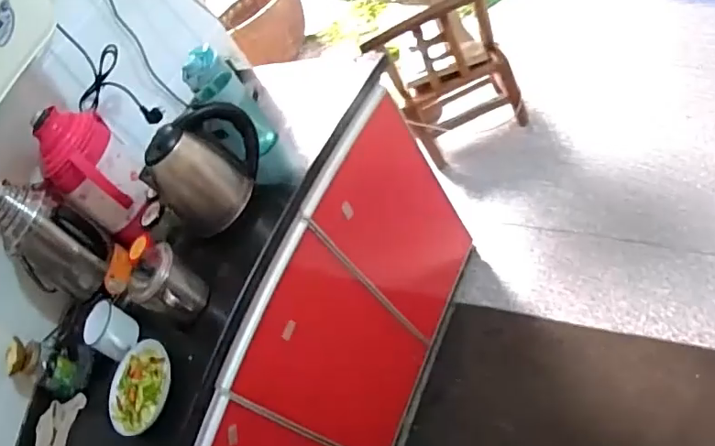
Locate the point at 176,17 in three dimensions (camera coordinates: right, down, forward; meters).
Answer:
(-0.454, -0.476, 1.217)

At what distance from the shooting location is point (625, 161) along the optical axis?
150.4 cm

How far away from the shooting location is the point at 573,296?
52.68 inches

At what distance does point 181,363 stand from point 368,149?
0.553 metres

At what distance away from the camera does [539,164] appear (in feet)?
5.321

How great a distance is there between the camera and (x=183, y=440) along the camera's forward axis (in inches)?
32.40

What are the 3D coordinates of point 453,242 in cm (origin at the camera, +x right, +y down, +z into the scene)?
(25.1, 5.1, 145.8)

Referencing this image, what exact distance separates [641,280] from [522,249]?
33.4 centimetres

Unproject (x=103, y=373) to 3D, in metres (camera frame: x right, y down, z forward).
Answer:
(-0.494, 0.245, 0.954)

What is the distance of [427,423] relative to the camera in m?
1.302

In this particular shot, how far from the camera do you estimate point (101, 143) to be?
0.960m

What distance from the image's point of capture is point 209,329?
2.952 ft

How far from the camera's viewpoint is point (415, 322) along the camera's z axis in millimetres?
1334

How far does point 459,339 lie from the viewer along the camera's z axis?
1.418 m
